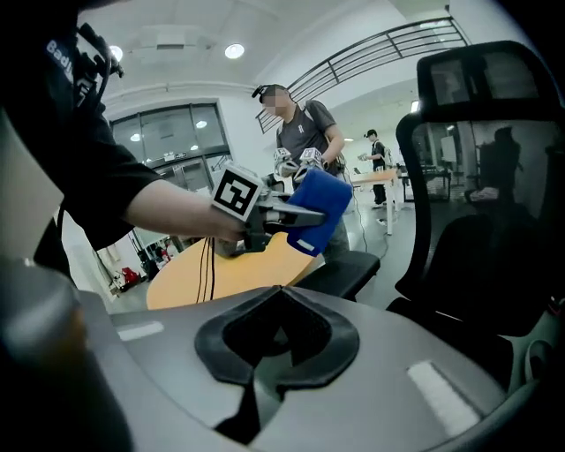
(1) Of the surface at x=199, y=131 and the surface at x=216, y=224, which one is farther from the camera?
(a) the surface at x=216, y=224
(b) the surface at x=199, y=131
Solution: b
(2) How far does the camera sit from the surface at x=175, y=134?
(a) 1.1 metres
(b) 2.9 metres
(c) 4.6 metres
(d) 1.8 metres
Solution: b
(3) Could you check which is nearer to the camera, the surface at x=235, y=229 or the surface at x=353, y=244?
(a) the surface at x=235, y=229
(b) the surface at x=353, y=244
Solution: a
